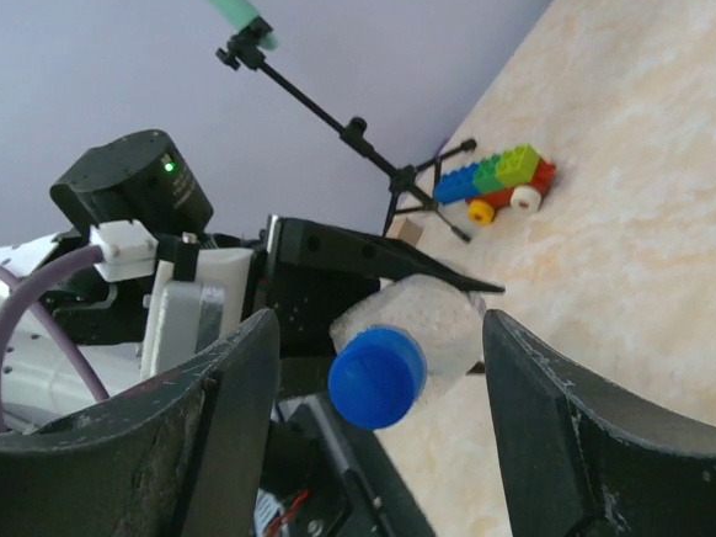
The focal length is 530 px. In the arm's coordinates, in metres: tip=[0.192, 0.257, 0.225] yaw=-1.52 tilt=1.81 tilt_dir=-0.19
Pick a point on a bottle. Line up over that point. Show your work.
Bottle: at (401, 349)
Where the gripper would land: below the picture
Offset right in the picture ≈ -0.013 m
Offset up in the picture ≈ 0.016 m
Picture right, in the arm's axes = (cos(yaw), sin(yaw)) = (cos(-1.52), sin(-1.52)) = (0.051, -0.999)
Picture up, in the arm's axes = (-sin(yaw), cos(yaw)) = (0.999, 0.051)
Move = offset right · picture right + offset up · picture up = -0.013 · (0.051, -0.999) + 0.016 · (0.999, 0.051) = (0.015, 0.014) m
Target = tip + move = (0.192, 0.257) + (0.015, 0.014) = (0.207, 0.271) m
Distance to move = √(0.015² + 0.014²) = 0.021 m
Lined up before moving (within 0.02 m)? 0.021 ≥ 0.02, so no
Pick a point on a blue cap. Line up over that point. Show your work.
Blue cap: at (375, 377)
Where the gripper would land: below the picture
Offset right in the picture ≈ -0.024 m
Offset up in the picture ≈ 0.008 m
Picture right, in the arm's axes = (cos(yaw), sin(yaw)) = (cos(-1.52), sin(-1.52)) = (0.051, -0.999)
Picture up, in the arm's axes = (-sin(yaw), cos(yaw)) = (0.999, 0.051)
Move = offset right · picture right + offset up · picture up = -0.024 · (0.051, -0.999) + 0.008 · (0.999, 0.051) = (0.007, 0.024) m
Target = tip + move = (0.192, 0.257) + (0.007, 0.024) = (0.199, 0.281) m
Distance to move = √(0.007² + 0.024²) = 0.025 m
Lined up before moving (within 0.02 m)? 0.025 ≥ 0.02, so no
